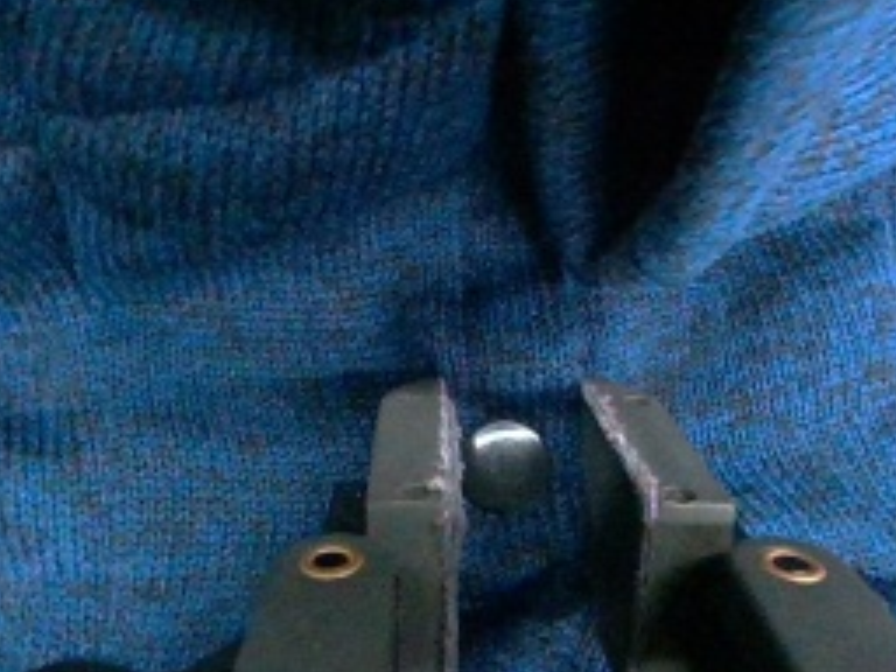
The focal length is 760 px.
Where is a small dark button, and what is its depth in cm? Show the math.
Location: (505, 460)
Endpoints: (507, 421), (507, 509)
Size in the image = 509 - 421 = 88 px
Actual size: about 1.2 cm
Distance = focal length * actual size / size in the image = 760 * 1.2 / 88 = 10.4 cm
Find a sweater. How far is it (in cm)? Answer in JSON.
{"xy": [141, 327], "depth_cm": 11.7}
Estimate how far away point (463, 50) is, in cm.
11.0
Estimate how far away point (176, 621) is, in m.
0.096
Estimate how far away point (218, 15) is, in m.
0.108
